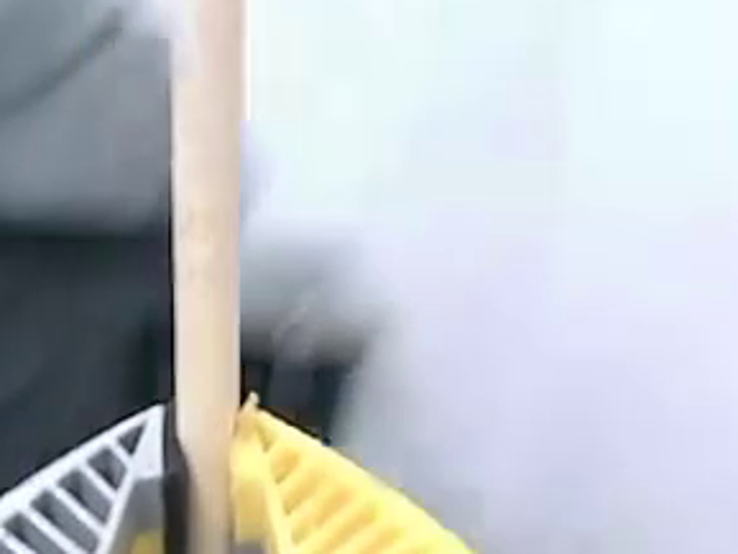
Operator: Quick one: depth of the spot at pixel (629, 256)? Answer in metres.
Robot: approx. 1.440 metres
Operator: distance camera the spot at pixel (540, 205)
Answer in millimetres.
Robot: approx. 1607 millimetres
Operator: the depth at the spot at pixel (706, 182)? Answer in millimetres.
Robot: approx. 1342 millimetres
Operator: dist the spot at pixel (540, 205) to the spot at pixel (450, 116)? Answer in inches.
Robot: approx. 7.7 inches
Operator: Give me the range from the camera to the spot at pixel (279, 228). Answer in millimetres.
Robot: approx. 1788 millimetres
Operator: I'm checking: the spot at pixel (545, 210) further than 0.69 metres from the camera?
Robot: yes
